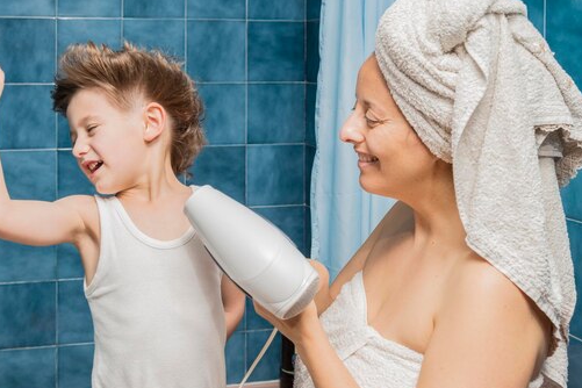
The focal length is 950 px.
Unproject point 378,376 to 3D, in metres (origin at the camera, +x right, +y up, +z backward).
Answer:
(0.12, -0.24, -1.27)

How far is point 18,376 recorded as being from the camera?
3.06 m

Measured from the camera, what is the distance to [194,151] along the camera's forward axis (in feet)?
5.91

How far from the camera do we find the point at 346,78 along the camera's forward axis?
241 cm

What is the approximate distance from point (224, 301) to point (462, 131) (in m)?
0.83

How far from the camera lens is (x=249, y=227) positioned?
128 cm

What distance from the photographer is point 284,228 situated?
129 inches

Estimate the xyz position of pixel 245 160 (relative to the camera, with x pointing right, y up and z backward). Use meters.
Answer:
(-0.15, 0.11, -3.22)

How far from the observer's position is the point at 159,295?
1664 millimetres

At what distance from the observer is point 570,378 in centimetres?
190

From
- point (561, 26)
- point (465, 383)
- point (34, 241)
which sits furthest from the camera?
point (561, 26)

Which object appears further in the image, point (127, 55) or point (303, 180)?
point (303, 180)

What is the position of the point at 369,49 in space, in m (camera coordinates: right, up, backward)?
(0.20, 0.36, -2.37)

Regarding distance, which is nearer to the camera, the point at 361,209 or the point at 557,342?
the point at 557,342

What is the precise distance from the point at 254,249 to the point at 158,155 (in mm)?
519

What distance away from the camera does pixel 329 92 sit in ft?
8.21

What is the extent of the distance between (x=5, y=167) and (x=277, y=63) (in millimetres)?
950

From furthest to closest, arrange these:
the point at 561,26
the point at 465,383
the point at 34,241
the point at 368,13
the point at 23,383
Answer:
the point at 23,383
the point at 368,13
the point at 561,26
the point at 34,241
the point at 465,383

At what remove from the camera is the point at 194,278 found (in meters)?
1.69

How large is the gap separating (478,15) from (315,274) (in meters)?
0.39

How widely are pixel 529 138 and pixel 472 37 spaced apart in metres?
0.14

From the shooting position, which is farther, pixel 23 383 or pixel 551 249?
pixel 23 383

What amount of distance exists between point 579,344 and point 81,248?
38.8 inches
